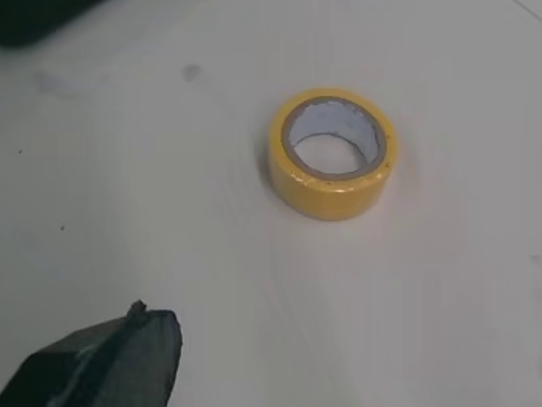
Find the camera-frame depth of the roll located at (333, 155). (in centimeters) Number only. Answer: 22
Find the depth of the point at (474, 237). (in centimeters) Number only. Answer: 21
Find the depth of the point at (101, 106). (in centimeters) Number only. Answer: 23
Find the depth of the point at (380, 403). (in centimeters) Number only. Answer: 18
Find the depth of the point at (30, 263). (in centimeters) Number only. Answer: 20
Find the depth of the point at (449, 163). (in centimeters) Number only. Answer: 23
